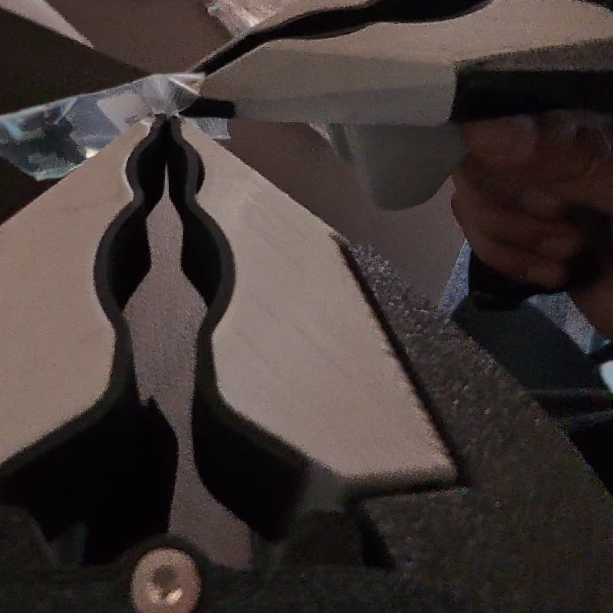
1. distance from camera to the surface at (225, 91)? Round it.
0.15 m
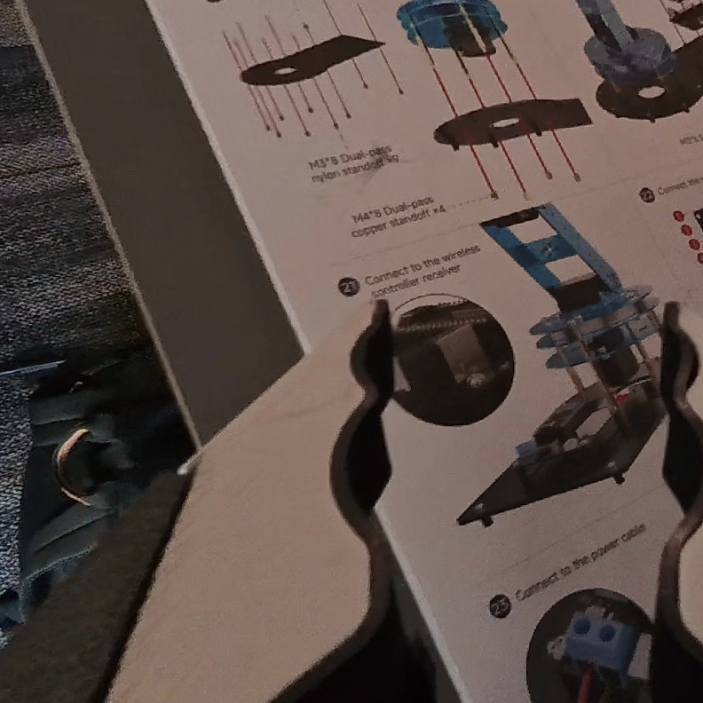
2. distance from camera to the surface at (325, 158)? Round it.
0.20 m
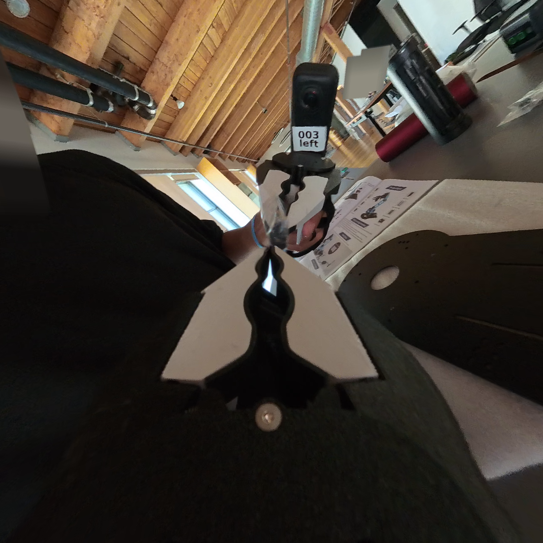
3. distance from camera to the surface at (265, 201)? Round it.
0.20 m
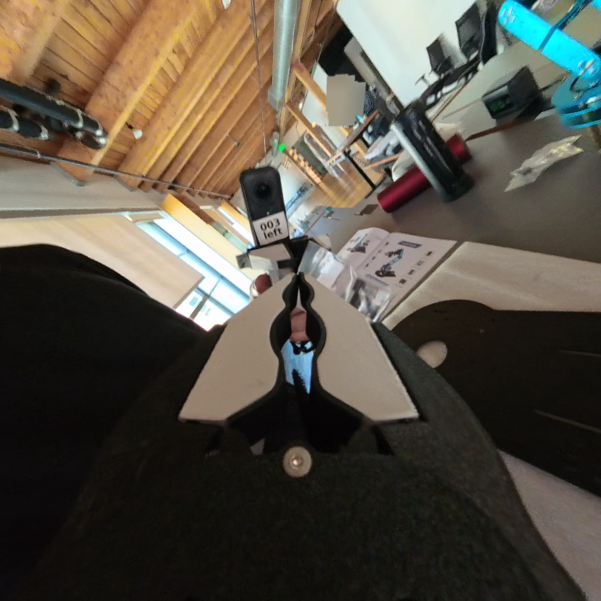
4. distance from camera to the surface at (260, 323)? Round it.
0.10 m
